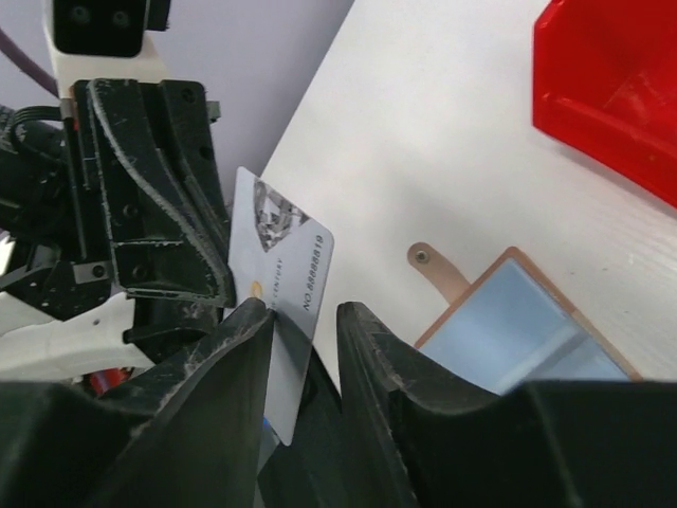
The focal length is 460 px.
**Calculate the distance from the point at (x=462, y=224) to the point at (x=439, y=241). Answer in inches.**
0.9 in

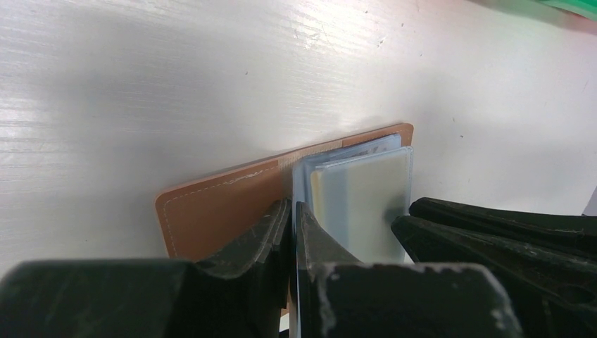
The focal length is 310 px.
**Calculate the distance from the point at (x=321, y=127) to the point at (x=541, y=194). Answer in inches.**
16.1 in

